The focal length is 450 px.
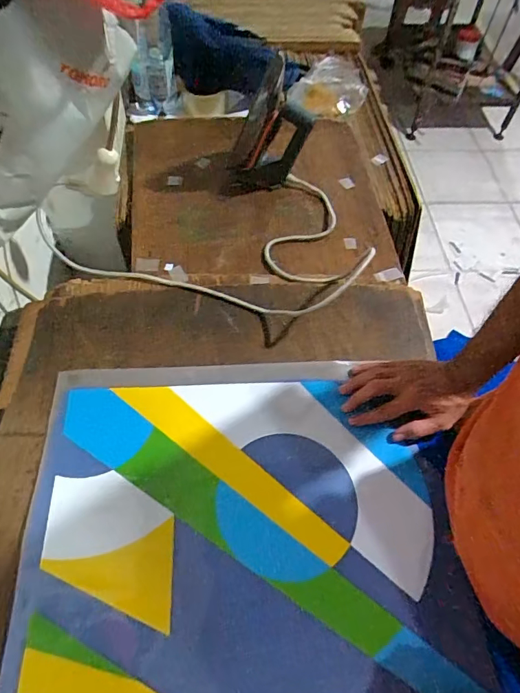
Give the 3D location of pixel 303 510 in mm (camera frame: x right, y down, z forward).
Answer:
(53, 200, 551)

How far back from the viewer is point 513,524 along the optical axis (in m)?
0.342

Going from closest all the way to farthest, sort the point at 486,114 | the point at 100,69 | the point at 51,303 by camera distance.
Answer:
the point at 100,69, the point at 51,303, the point at 486,114

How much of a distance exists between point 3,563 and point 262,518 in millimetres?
299

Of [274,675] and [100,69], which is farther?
[274,675]

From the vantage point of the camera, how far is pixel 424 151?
2.272 m

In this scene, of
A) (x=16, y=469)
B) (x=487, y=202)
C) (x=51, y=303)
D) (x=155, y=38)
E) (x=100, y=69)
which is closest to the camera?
(x=100, y=69)

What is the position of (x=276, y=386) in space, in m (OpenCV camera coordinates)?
(0.023, 0.055, 0.631)

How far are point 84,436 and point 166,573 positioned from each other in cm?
19.7

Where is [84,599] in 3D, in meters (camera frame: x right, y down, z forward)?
(-0.190, 0.274, 0.488)

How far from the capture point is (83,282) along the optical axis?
72.2 centimetres

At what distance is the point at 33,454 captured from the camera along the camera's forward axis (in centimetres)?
56.5

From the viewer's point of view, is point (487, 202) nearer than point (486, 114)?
Yes

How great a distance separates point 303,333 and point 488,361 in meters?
0.253

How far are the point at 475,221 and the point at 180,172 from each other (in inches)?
65.45

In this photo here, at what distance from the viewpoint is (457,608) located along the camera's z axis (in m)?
0.491

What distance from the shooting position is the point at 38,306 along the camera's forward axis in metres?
0.693

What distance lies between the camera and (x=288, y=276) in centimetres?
73.9

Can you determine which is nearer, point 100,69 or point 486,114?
point 100,69

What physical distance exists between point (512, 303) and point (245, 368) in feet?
1.145

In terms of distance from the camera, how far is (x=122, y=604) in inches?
19.23

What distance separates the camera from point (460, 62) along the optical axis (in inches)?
84.20

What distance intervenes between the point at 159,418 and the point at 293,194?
0.493 meters
